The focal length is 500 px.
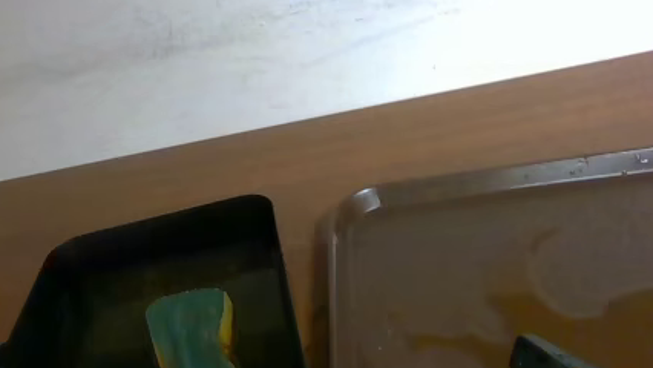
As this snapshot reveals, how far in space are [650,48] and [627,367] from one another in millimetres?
475

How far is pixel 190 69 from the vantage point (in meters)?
0.572

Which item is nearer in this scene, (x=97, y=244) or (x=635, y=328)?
(x=635, y=328)

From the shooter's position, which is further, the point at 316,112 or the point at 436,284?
the point at 316,112

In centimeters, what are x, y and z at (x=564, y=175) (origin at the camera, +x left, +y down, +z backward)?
(-18.9, -0.7, -42.3)

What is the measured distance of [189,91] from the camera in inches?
22.99

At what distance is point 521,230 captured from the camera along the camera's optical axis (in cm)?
37.8

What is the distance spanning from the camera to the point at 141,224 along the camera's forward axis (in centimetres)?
38.4

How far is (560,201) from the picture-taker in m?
0.401

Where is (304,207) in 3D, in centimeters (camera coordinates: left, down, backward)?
(2.1, 2.1, -44.9)

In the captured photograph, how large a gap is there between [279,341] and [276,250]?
3.46 inches

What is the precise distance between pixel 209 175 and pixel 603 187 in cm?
36.3

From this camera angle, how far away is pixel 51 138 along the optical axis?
59.4cm

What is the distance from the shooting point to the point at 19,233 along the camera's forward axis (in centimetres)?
49.1

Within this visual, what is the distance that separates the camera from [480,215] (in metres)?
0.401

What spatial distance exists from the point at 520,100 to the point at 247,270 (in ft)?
1.181

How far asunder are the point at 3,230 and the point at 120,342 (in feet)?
0.883

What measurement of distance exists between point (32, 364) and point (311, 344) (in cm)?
19.1

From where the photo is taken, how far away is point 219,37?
0.558 metres

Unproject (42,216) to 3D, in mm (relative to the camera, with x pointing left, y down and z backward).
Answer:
(313, 36, -513)

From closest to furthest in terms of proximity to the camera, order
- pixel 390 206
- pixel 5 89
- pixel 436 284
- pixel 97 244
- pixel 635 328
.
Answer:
pixel 635 328, pixel 436 284, pixel 97 244, pixel 390 206, pixel 5 89

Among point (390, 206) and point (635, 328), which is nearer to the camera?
point (635, 328)

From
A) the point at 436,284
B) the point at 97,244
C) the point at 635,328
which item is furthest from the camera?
the point at 97,244
